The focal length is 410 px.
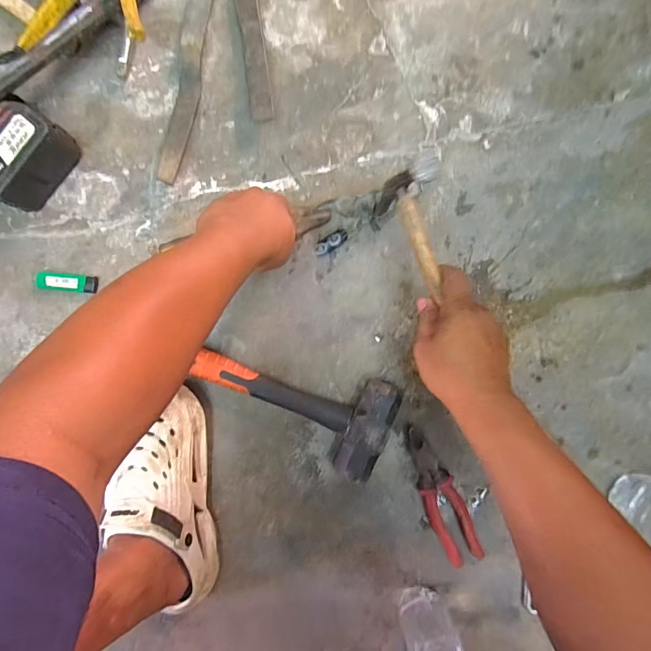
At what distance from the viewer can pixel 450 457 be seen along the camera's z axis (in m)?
0.569

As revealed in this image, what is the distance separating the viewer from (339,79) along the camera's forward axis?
0.554 m

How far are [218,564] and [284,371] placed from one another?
283mm

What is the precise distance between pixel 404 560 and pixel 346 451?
7.56 inches

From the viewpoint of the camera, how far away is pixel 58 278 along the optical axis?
0.534m

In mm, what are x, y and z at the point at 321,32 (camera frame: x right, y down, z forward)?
(-7, -382, 550)

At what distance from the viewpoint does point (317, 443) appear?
567 millimetres

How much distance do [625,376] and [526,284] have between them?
177 millimetres

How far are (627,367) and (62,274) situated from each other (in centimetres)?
76.5

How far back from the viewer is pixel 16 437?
0.594 feet

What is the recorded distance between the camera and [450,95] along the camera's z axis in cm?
55.8

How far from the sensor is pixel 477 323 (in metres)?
0.411

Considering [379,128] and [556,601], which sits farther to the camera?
[379,128]

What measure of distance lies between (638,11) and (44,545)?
804mm

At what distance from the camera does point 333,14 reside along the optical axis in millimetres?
549

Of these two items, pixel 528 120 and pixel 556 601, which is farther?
pixel 528 120

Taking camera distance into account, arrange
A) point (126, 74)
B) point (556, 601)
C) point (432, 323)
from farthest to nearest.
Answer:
point (126, 74)
point (432, 323)
point (556, 601)

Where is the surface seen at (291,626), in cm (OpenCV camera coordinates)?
(-4.9, 42.6, 57.4)

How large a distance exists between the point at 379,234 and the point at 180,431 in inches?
14.22

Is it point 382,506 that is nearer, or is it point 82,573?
point 82,573

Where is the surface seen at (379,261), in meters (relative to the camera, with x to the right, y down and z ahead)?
(0.070, -0.085, 0.563)

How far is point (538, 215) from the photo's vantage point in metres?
0.566

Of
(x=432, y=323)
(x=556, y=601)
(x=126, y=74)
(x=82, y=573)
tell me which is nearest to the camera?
(x=82, y=573)
